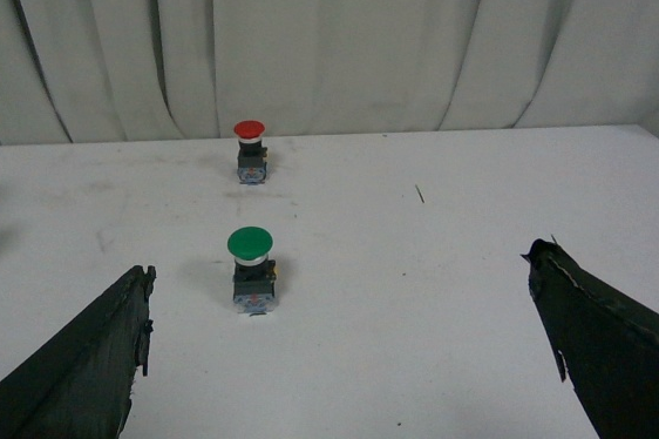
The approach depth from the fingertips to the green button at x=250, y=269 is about 22.0 centimetres.
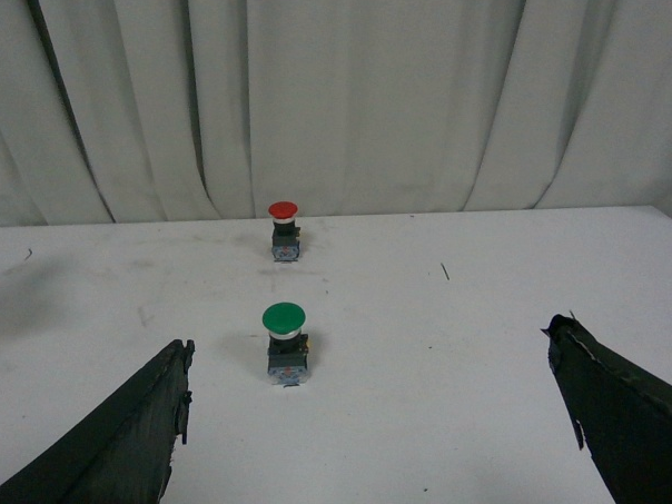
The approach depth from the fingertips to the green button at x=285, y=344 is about 22.0 centimetres.
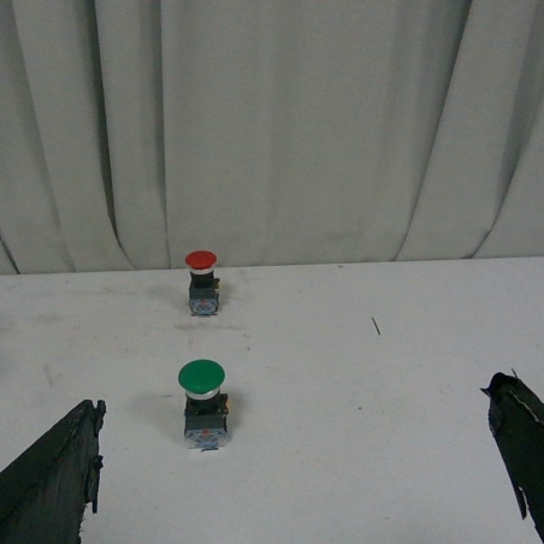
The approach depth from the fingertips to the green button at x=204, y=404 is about 22.0 centimetres.
